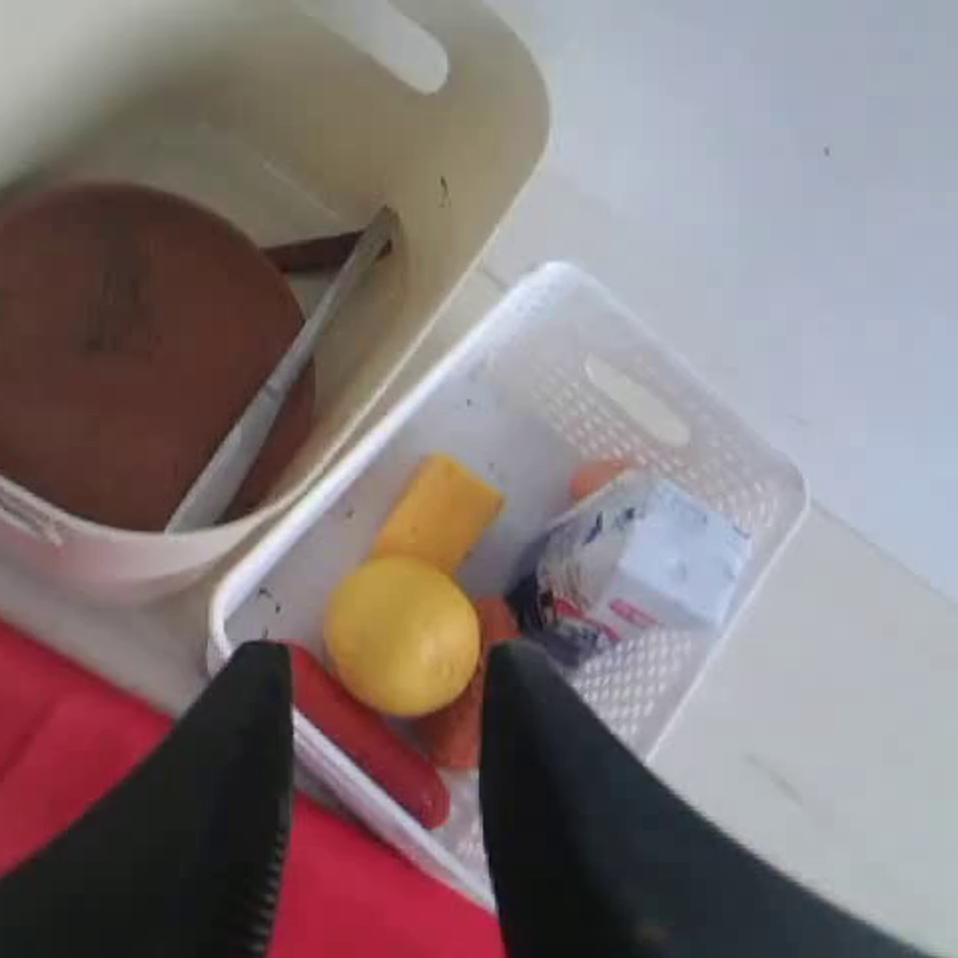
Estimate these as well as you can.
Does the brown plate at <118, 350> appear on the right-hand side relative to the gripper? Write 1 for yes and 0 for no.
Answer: 0
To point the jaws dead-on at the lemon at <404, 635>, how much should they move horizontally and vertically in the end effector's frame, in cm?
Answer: right by 0.8, down by 11.4
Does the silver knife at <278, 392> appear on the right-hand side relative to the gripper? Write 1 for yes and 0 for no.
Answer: 0
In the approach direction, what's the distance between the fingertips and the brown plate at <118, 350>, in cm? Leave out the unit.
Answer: 28.1
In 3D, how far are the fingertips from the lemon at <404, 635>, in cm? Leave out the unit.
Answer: 23.4
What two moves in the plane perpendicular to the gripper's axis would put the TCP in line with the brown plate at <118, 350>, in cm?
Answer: left by 10.4, down by 3.0
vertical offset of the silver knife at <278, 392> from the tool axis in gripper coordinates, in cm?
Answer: down by 4.9
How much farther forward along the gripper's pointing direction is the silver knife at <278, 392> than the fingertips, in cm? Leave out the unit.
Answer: 28.6
